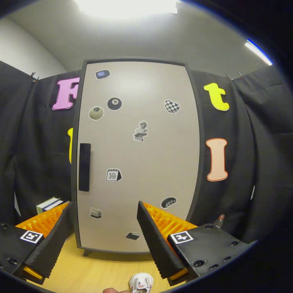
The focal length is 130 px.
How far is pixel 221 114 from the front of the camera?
78.5 centimetres

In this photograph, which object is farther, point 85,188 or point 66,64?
point 66,64

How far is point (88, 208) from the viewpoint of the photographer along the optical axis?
326mm

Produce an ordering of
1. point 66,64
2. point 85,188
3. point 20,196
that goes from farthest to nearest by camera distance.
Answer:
1. point 66,64
2. point 20,196
3. point 85,188

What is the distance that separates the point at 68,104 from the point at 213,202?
1263 mm

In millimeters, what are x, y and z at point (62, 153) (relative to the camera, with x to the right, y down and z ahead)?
(-523, 49, 723)

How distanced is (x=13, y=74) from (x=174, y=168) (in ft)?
4.611

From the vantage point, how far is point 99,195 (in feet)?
1.087

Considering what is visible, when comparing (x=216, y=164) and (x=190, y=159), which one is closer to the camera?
(x=190, y=159)

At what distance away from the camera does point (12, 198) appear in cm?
55.8

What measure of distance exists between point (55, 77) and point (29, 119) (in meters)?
0.481

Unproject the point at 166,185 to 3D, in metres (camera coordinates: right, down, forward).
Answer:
(0.061, 0.121, 0.351)

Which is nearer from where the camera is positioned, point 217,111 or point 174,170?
point 174,170

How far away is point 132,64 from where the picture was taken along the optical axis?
365 millimetres

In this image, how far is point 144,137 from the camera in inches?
13.85

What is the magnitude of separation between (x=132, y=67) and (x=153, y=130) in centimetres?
25.3

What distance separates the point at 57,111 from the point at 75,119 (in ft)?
2.016

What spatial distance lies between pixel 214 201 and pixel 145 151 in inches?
29.41

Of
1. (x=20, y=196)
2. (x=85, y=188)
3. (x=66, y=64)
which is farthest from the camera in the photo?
(x=66, y=64)

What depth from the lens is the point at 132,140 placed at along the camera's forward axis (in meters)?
0.348

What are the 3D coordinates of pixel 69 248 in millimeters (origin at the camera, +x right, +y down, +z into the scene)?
(-310, 563, 366)

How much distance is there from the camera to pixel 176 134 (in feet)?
1.178

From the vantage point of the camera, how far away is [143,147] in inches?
13.79
